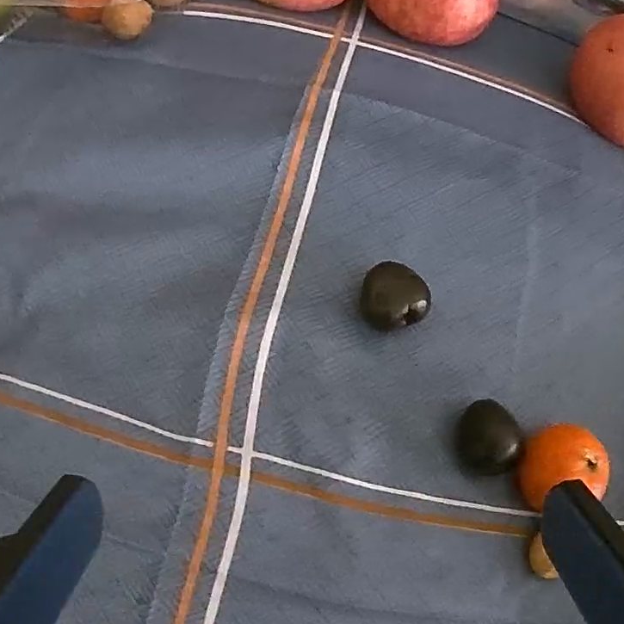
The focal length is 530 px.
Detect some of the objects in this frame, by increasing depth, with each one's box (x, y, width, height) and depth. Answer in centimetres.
1. black plum: [454, 398, 70, 77]; 16.9 cm
2. black plum: [359, 261, 72, 70]; 18.8 cm

